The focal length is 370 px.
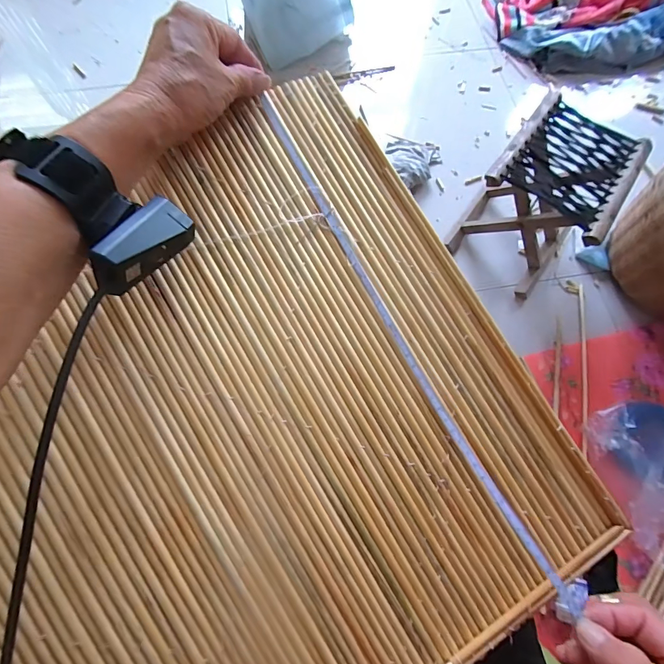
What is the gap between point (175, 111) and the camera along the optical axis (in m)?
0.247

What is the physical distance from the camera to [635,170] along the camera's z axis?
2.190ft

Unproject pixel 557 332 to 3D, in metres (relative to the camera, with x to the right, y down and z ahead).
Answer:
(0.502, -0.001, 0.827)

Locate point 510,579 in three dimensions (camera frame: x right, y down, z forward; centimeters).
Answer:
(14.0, 19.4, 29.7)

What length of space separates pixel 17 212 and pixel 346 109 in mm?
289

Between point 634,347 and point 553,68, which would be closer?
point 634,347

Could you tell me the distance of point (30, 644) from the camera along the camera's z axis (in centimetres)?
23.7

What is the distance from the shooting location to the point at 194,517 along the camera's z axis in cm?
27.1

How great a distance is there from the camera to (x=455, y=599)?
0.290 meters

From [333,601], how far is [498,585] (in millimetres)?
131

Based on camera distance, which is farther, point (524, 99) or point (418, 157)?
point (524, 99)

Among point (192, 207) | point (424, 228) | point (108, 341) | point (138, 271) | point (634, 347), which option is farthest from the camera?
point (634, 347)

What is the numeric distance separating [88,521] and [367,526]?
199 millimetres

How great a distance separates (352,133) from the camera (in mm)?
344

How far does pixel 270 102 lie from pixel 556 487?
0.420 meters

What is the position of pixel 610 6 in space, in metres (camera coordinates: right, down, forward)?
(0.782, -0.915, 1.020)

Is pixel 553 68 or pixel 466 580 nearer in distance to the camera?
pixel 466 580

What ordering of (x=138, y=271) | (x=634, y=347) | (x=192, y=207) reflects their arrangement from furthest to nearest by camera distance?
1. (x=634, y=347)
2. (x=192, y=207)
3. (x=138, y=271)

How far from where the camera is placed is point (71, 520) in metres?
0.253

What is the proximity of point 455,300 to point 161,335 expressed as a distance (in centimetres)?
24.8

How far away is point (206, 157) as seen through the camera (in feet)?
1.024

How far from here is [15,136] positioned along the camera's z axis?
0.200 metres

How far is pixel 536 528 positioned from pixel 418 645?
0.127m
